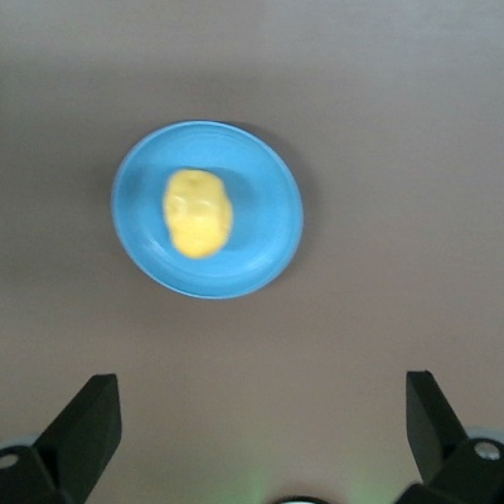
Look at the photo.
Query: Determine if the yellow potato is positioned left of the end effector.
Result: yep
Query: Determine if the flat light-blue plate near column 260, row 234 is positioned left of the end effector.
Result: yep
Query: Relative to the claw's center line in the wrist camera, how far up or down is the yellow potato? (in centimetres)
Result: You need 1.3 cm up.
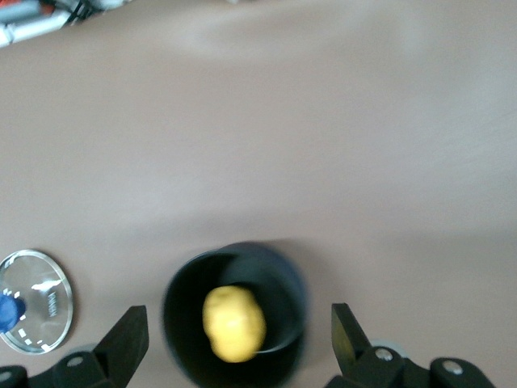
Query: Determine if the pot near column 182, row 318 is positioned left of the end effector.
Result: yep
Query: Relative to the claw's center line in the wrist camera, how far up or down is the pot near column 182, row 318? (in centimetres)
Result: You need 12.1 cm down.
